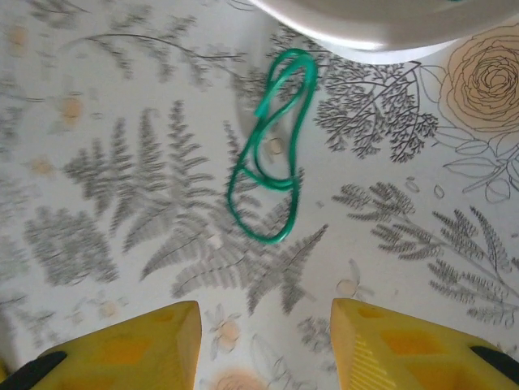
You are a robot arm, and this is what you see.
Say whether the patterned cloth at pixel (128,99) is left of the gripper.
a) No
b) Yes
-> b
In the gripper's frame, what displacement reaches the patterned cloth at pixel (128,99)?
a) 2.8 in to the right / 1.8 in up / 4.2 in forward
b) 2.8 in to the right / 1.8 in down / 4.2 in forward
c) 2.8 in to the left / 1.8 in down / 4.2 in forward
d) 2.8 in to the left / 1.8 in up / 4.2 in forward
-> d
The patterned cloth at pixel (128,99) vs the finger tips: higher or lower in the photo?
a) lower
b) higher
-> b
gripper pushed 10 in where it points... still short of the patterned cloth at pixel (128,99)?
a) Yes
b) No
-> b
